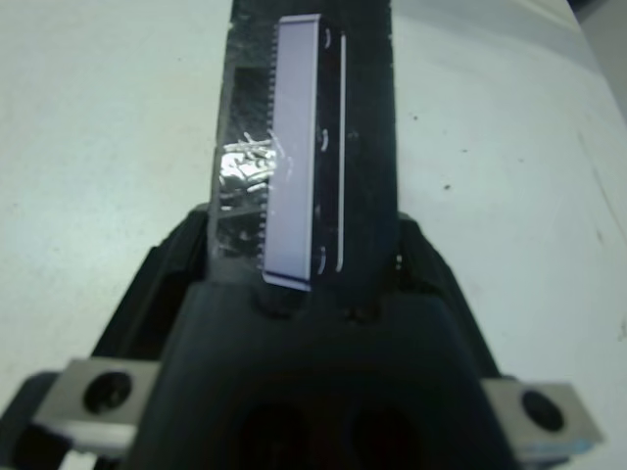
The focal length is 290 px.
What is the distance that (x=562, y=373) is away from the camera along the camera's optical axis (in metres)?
0.117

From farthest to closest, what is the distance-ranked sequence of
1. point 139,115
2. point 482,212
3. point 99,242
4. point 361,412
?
1. point 482,212
2. point 139,115
3. point 99,242
4. point 361,412

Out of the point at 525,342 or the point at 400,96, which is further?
the point at 400,96

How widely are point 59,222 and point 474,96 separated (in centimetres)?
21.7

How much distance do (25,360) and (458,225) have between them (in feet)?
0.547

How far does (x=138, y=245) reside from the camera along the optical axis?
10.0 cm

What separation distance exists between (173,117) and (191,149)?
0.018 meters

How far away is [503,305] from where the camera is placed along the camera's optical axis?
123 mm

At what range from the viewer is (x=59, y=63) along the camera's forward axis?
0.120m

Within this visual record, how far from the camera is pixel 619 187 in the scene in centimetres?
17.3

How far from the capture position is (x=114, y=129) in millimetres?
114

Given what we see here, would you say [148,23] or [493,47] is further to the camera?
[493,47]

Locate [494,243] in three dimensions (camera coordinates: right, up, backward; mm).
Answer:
(91, -3, -134)

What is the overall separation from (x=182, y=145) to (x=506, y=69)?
215 mm

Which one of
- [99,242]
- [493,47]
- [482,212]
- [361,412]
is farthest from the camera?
[493,47]

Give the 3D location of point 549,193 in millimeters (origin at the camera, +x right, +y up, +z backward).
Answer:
(136, 24, -156)

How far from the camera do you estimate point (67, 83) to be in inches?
4.60

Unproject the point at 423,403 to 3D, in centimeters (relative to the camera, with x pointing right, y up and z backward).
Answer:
(1.8, -2.4, -4.2)

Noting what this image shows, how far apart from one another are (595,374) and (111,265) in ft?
0.656

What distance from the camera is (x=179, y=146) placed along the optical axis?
118mm

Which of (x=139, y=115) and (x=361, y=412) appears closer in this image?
(x=361, y=412)

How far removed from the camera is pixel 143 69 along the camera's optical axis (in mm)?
128

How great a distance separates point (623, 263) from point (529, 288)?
0.075m
